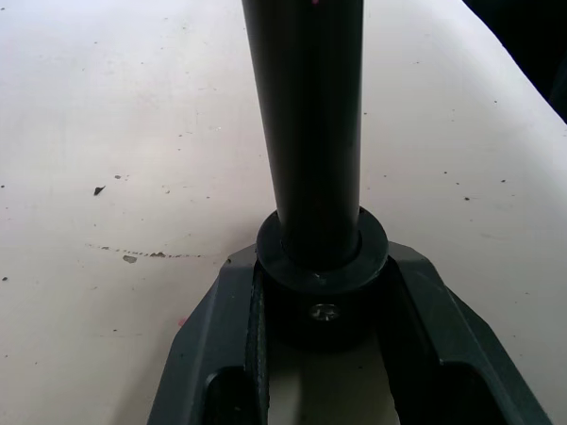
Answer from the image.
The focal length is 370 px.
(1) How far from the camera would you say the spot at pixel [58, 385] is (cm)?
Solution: 8.6
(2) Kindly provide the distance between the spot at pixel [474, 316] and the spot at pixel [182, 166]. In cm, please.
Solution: 10.9
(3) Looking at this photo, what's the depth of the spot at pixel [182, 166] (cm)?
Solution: 13.9
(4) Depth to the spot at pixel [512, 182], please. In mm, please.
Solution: 129
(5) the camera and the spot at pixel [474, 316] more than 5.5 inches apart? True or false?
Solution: false
